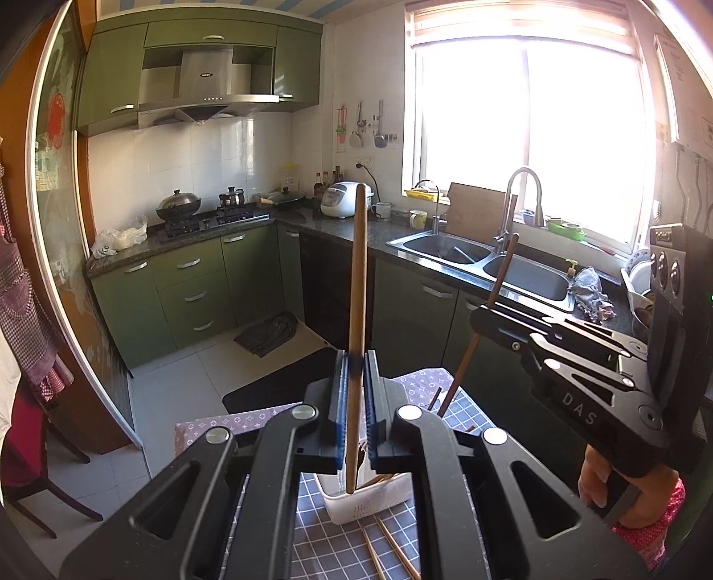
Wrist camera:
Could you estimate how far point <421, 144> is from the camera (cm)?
About 149.7 cm

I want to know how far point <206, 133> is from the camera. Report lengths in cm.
About 159.3 cm

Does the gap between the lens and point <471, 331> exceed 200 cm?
No

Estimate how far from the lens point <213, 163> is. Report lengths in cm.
About 173.2 cm

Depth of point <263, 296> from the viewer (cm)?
About 189.6 cm

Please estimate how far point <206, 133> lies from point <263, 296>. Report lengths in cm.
About 135.3 cm

